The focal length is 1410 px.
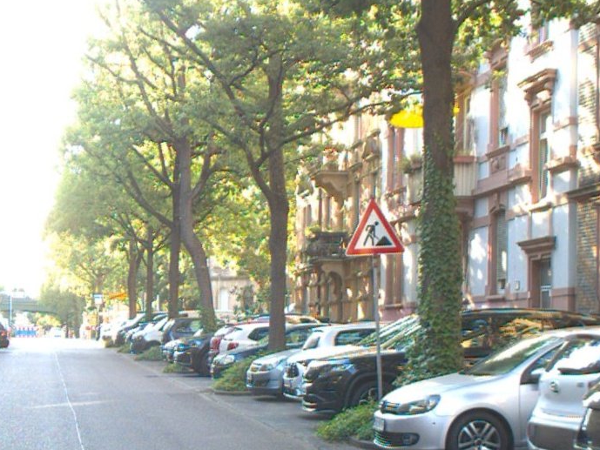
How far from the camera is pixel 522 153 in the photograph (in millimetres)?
36163

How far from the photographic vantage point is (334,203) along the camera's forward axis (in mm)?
59471

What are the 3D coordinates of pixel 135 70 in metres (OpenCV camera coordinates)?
(-4.92, -4.41, 41.91)

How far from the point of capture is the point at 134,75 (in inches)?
1723

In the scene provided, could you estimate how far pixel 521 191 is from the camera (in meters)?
36.1

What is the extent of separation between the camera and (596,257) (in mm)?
31322

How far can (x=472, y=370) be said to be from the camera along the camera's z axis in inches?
639

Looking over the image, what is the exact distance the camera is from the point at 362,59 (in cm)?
2279

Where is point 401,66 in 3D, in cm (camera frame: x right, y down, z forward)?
(176, -267, 2562)

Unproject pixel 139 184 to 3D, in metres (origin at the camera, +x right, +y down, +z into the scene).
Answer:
(-7.31, -1.77, 63.93)

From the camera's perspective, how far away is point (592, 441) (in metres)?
11.0

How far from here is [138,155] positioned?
53.5m
